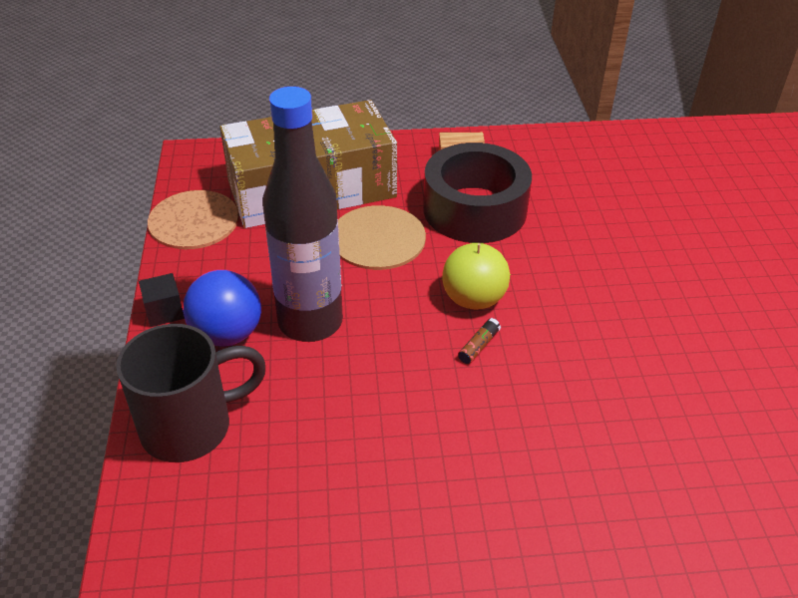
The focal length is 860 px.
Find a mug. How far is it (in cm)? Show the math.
Pixel: (191, 408)
Opposite edges: (122, 348), (228, 419)
Size in the image = sqrt((228 - 122)^2 + (419 - 348)^2) = 128 px
Real size: about 10.0 cm
Distance from the camera = focal length * real size / size in the image = 860 * 10.0 / 128 = 67.2 cm
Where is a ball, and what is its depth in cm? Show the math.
Pixel: (222, 307)
Opposite edges: (192, 283), (254, 329)
Size in the image = sqrt((254 - 192)^2 + (329 - 283)^2) = 77 px
Real size: about 6.5 cm
Distance from the camera = focal length * real size / size in the image = 860 * 6.5 / 77 = 72.6 cm
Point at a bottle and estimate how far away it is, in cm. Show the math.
Pixel: (301, 225)
Opposite edges: (265, 216), (337, 212)
Size in the image = sqrt((337 - 265)^2 + (216 - 212)^2) = 72 px
Real size: about 5.7 cm
Distance from the camera = focal length * real size / size in the image = 860 * 5.7 / 72 = 68.1 cm
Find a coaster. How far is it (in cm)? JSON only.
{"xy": [380, 237], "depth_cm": 86.8}
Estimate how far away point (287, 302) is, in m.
0.74
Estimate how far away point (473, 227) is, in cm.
85.4
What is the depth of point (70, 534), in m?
1.30
